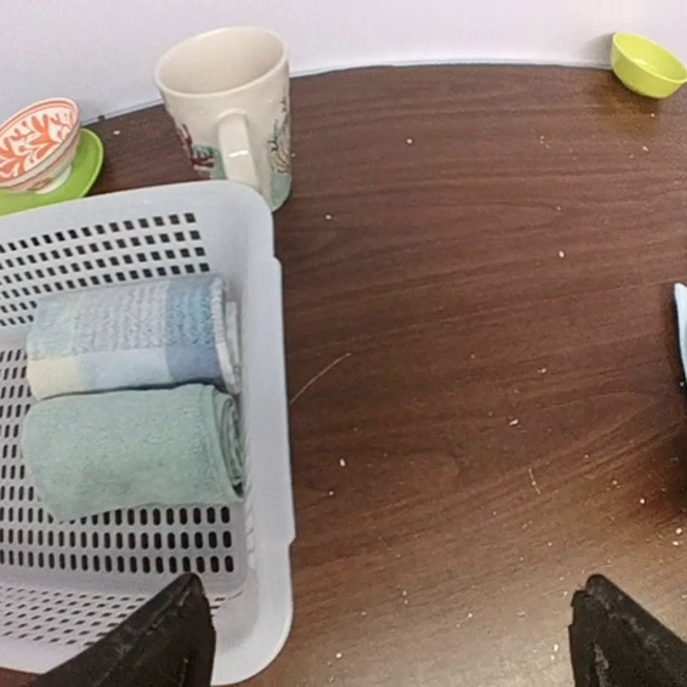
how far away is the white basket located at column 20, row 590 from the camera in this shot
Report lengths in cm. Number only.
23.0

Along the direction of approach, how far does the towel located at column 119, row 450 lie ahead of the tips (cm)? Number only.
12.7

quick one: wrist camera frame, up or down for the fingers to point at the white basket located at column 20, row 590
down

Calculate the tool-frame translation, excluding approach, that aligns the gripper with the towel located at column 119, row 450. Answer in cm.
14.9 to the left; 5.5 down

